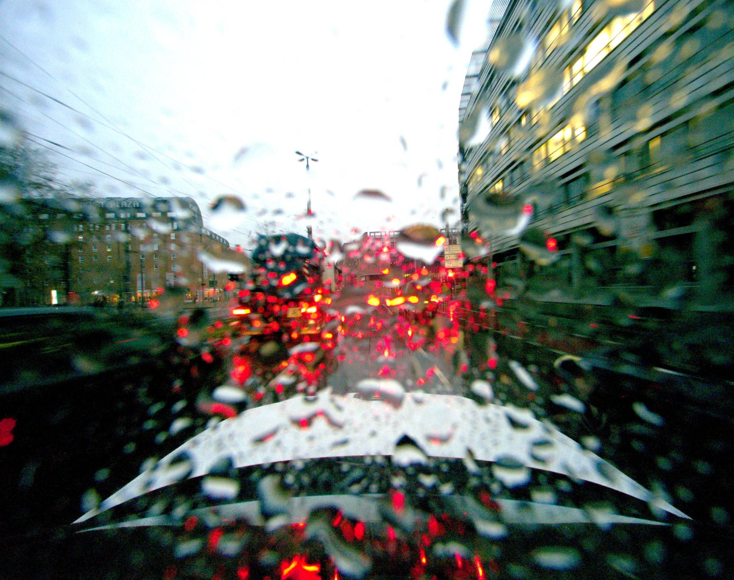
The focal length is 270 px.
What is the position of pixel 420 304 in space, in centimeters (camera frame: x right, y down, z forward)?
(253, 86, 1453)

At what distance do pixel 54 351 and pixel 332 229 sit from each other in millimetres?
7714

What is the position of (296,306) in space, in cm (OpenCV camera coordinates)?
(-234, 54, 853)

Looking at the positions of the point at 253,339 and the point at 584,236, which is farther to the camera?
the point at 584,236

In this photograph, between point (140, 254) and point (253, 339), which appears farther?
point (140, 254)

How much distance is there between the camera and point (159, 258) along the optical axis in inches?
2873

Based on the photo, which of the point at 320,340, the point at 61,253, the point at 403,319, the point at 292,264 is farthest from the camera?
the point at 61,253

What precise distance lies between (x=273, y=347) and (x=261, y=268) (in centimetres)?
269

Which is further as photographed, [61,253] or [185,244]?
[185,244]

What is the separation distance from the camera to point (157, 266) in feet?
239

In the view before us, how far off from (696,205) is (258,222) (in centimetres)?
1612

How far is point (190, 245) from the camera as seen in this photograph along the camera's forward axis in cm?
7357

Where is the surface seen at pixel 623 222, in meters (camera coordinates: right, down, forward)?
(9.64, -2.50, 10.52)

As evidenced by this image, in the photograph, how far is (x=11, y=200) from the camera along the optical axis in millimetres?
4579

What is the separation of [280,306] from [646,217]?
45.3 feet

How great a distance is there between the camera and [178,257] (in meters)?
73.2

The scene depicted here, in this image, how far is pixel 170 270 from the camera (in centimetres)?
7317

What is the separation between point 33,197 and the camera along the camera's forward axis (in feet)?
15.4

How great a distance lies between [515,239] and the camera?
21.8m

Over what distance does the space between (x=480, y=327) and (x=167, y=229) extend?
3202 inches

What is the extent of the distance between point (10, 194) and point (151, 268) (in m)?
85.9

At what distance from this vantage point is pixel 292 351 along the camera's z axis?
8.34 meters

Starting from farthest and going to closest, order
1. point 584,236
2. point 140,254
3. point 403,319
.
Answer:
point 140,254 > point 403,319 > point 584,236
